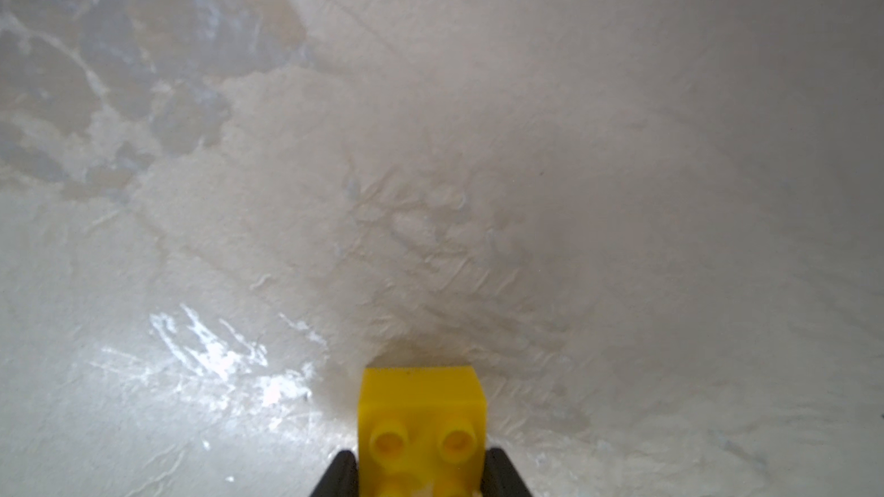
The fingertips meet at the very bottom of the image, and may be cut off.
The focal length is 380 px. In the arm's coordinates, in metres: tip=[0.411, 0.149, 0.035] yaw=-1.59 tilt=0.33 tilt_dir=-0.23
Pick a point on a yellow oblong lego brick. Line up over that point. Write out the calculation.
Yellow oblong lego brick: pixel (422, 400)
Spot straight below the gripper: (422, 477)
Gap right in the image ≈ 0.000 m
Gap up in the image ≈ 0.020 m
Image right, in the arm's axes = (cos(yaw), sin(yaw)) = (cos(-1.59), sin(-1.59)) = (-0.019, -1.000)
Image up, in the arm's axes = (-sin(yaw), cos(yaw)) = (1.000, -0.019)
Move = gap right · image right + gap up · image up = 0.000 · (-0.019, -1.000) + 0.020 · (1.000, -0.019) = (0.020, 0.000) m
Goal = tip + move = (0.411, 0.149) + (0.020, 0.000) = (0.431, 0.149) m
Length of the move = √(0.020² + 0.000²) = 0.02000 m
Already lined up (within 0.02 m)? 0.02000 ≥ 0.02, so no
